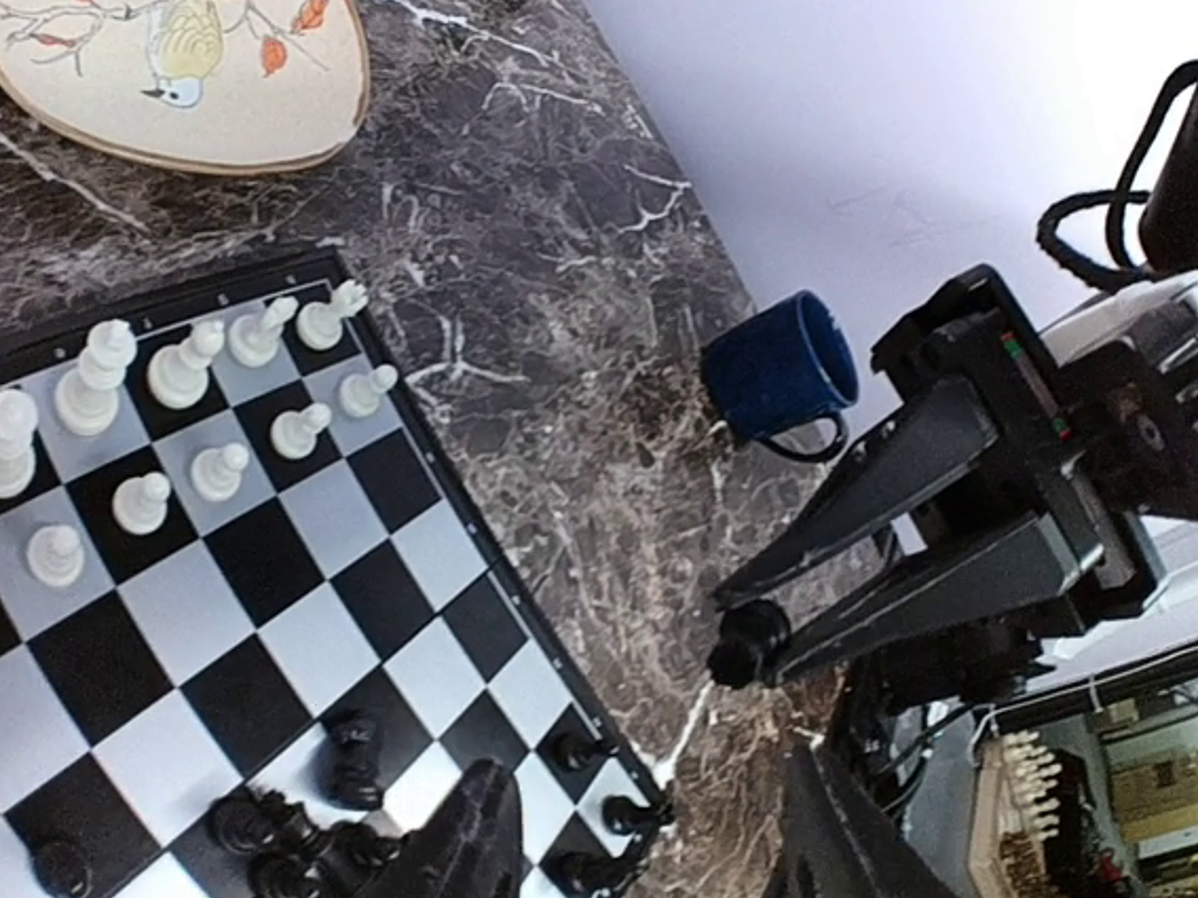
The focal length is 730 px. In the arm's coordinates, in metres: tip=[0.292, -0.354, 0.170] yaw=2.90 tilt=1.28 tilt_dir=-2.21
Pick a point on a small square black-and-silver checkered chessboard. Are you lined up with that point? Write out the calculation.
Small square black-and-silver checkered chessboard: at (170, 681)
Where the gripper would land if it went straight down: (263, 798)
Error right in the picture: about -0.032 m
Error up in the picture: about 0.024 m
Picture right, in the arm's axes = (cos(yaw), sin(yaw)) = (cos(2.90), sin(2.90)) = (-0.971, 0.239)
Picture up, in the arm's axes = (-sin(yaw), cos(yaw)) = (-0.239, -0.971)
Move = error right * picture right + error up * picture up = -0.032 * (-0.971, 0.239) + 0.024 * (-0.239, -0.971) = (0.025, -0.031) m
Goal = tip + move = (0.292, -0.354) + (0.025, -0.031) = (0.317, -0.385) m
Length of the move = sqrt(0.025^2 + (-0.031)^2) = 0.040 m
Lined up (within 0.02 m)? 0.040 >= 0.02, so no
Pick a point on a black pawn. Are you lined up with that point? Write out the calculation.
Black pawn: at (624, 818)
Where the gripper would land if it went straight down: (263, 798)
Error right in the picture: about 0.149 m
Error up in the picture: about 0.013 m, after correcting for the viewing angle (in raw pixels, the point is below the landing spot)
Picture right, in the arm's axes = (cos(yaw), sin(yaw)) = (cos(2.90), sin(2.90)) = (-0.971, 0.239)
Picture up, in the arm's axes = (-sin(yaw), cos(yaw)) = (-0.239, -0.971)
Move = error right * picture right + error up * picture up = 0.149 * (-0.971, 0.239) + 0.013 * (-0.239, -0.971) = (-0.148, 0.023) m
Goal = tip + move = (0.292, -0.354) + (-0.148, 0.023) = (0.144, -0.331) m
Length of the move = sqrt((-0.148)^2 + 0.023^2) = 0.150 m
Lined up (within 0.02 m)? 0.150 >= 0.02, so no
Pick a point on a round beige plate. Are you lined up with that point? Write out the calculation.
Round beige plate: at (170, 30)
Where the gripper would land if it went straight down: (263, 798)
Error right in the picture: about -0.139 m
Error up in the picture: about 0.253 m
Picture right, in the arm's axes = (cos(yaw), sin(yaw)) = (cos(2.90), sin(2.90)) = (-0.971, 0.239)
Picture up, in the arm's axes = (-sin(yaw), cos(yaw)) = (-0.239, -0.971)
Move = error right * picture right + error up * picture up = -0.139 * (-0.971, 0.239) + 0.253 * (-0.239, -0.971) = (0.075, -0.279) m
Goal = tip + move = (0.292, -0.354) + (0.075, -0.279) = (0.367, -0.633) m
Length of the move = sqrt(0.075^2 + (-0.279)^2) = 0.289 m
Lined up (within 0.02 m)? 0.289 >= 0.02, so no
